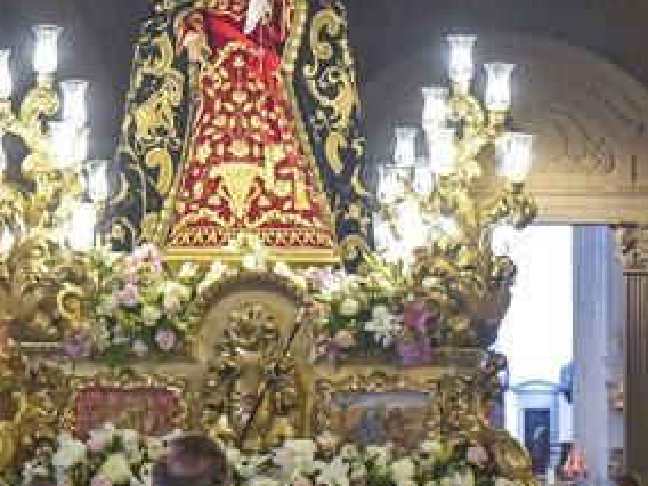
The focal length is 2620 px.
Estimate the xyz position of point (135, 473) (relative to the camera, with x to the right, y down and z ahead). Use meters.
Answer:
(-0.84, 1.03, 11.71)

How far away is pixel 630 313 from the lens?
22243mm

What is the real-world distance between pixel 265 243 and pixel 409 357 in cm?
126

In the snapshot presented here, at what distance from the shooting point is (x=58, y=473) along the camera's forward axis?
460 inches

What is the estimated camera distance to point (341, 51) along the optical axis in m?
13.6

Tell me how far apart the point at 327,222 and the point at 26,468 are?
2275 millimetres

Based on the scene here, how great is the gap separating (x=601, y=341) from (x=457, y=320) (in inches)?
579

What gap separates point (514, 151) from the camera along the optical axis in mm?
12332

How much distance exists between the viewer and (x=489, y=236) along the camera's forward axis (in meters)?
12.3

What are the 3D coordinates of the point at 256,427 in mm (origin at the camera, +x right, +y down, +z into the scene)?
(-309, 849, 12027)

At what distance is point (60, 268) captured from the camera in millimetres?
12206

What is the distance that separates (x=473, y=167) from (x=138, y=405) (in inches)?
75.6

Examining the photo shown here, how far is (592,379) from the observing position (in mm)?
27312

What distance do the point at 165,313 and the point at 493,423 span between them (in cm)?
162

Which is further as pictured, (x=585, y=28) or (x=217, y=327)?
(x=585, y=28)

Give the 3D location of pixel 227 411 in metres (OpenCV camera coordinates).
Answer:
(-0.45, 0.78, 12.11)

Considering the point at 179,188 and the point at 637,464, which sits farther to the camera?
the point at 637,464

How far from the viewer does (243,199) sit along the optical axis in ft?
43.1

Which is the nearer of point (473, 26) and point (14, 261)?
point (14, 261)

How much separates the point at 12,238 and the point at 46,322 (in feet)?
1.87

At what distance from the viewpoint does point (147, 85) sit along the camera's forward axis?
13.5 metres
